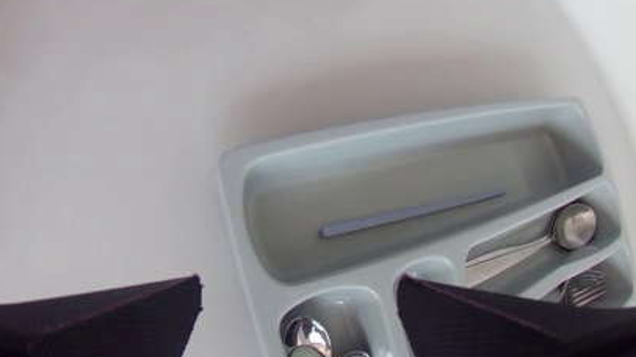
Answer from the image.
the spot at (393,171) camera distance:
26.2 cm
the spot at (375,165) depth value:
25.6 cm
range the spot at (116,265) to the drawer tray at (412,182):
21.5 cm
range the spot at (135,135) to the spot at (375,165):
17.0 cm
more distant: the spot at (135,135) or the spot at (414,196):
The spot at (414,196)
